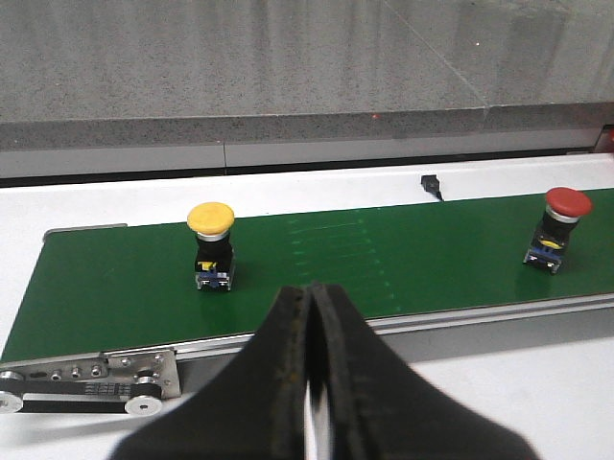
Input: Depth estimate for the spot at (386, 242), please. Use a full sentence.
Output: The spot at (386, 242) is at a depth of 47.4 centimeters.
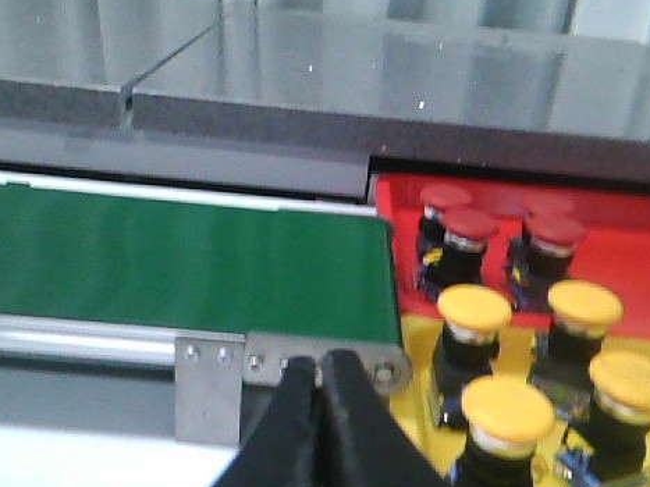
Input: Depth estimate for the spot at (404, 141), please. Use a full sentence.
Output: The spot at (404, 141) is at a depth of 61.3 centimeters.
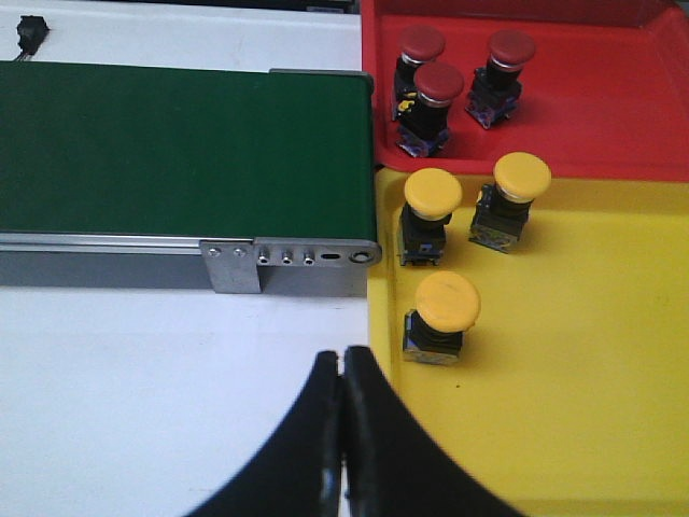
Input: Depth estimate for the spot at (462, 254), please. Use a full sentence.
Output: The spot at (462, 254) is at a depth of 40.6 centimeters.
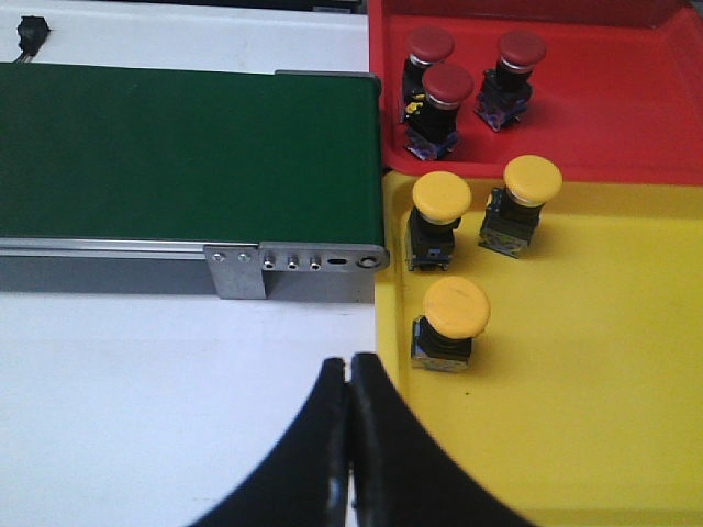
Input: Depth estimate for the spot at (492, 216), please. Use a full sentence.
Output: The spot at (492, 216) is at a depth of 38.6 centimeters.
